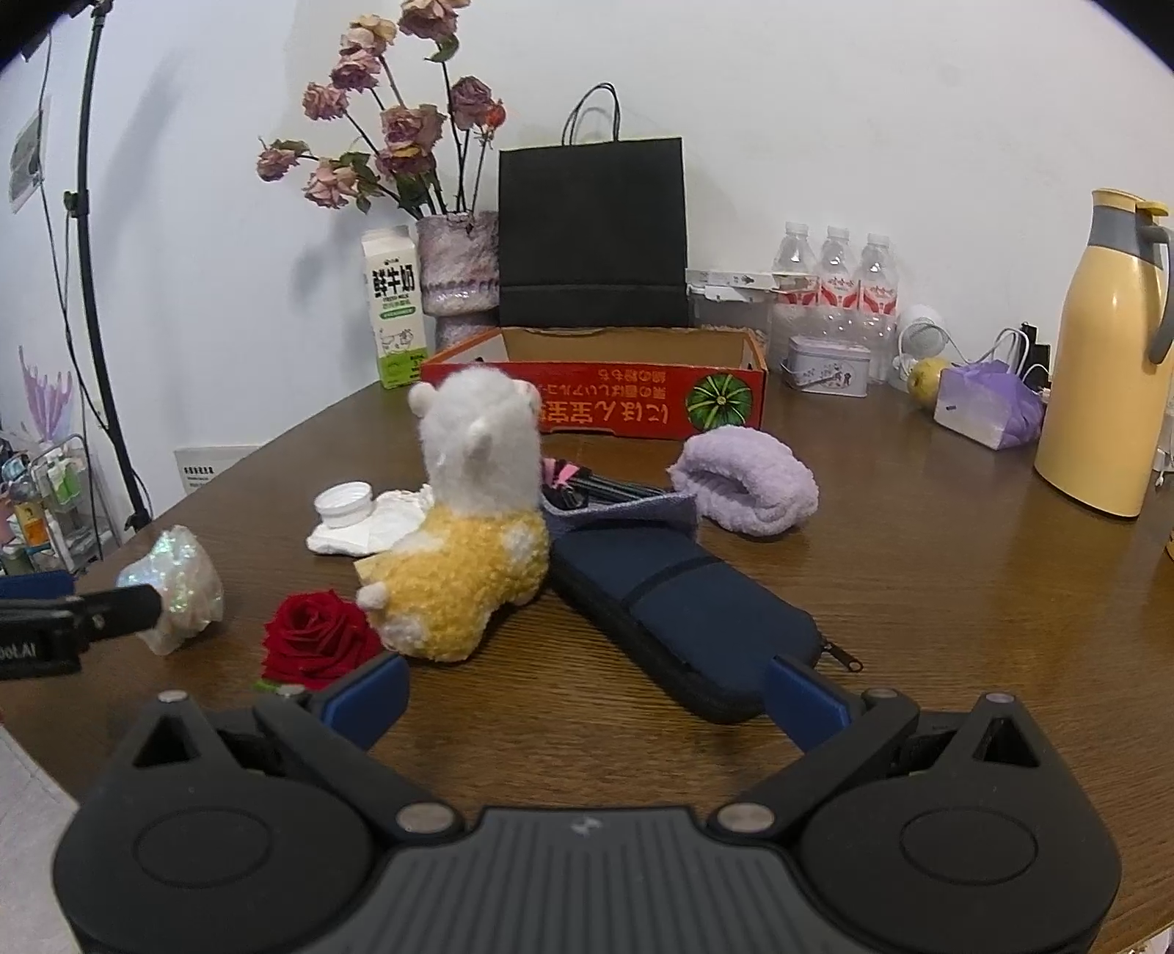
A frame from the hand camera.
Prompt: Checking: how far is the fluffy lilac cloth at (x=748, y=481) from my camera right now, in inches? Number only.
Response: 12.3

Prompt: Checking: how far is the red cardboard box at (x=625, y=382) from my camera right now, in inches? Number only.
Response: 18.4

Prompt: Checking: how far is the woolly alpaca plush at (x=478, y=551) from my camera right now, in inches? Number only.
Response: 9.2

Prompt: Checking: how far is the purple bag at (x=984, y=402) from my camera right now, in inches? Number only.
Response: 18.7

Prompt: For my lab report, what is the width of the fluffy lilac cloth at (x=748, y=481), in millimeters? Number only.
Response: 65

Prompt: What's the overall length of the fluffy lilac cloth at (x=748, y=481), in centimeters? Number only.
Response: 9.1

